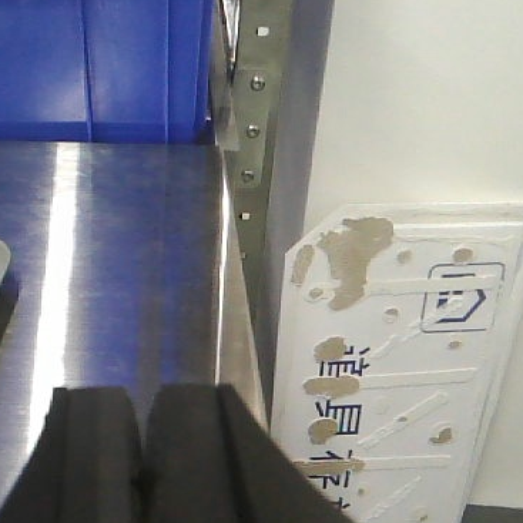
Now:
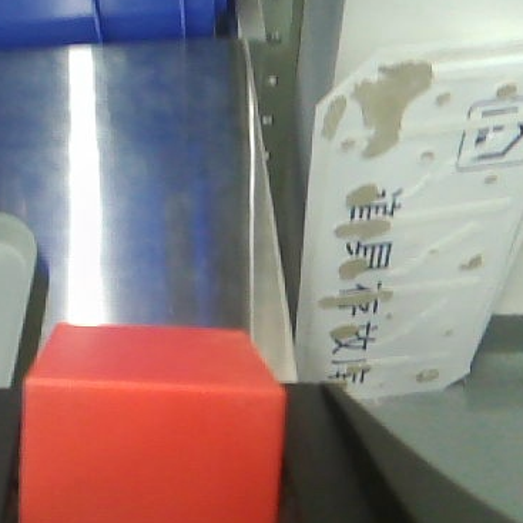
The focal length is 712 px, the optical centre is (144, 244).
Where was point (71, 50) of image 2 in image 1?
[63, 143]
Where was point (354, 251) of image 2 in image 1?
[323, 411]
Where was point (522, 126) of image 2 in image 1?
[480, 292]
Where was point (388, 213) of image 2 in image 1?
[356, 372]
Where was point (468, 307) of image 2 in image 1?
[441, 489]
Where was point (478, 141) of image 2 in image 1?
[439, 304]
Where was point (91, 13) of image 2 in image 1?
[85, 118]
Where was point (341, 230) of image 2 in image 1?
[310, 386]
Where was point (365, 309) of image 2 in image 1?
[336, 482]
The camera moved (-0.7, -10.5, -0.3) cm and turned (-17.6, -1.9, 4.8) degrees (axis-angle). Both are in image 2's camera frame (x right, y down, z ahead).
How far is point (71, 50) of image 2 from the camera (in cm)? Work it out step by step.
Match in image 1: (63, 143)
Lens distortion: small
With the camera's turn undone = (63, 143) rotated by (17.6, 1.9, -4.8) degrees = (62, -90)
Disparity in y = -90 - 50 = -140 px
Pixels from centre = -90 - 244 = -334 px
Depth = (focal length * move down - pixels from centre * move ahead) / disparity = (712 * (-10.5) - (-334) * (-0.3)) / (-140) = (-7476 - 100.2) / (-140) = -7576.2 / (-140) = 54.1 cm
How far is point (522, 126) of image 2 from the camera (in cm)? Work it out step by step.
Match in image 1: (480, 292)
Lens distortion: too large to triangulate
Depth by eye ≈ 83.5 cm
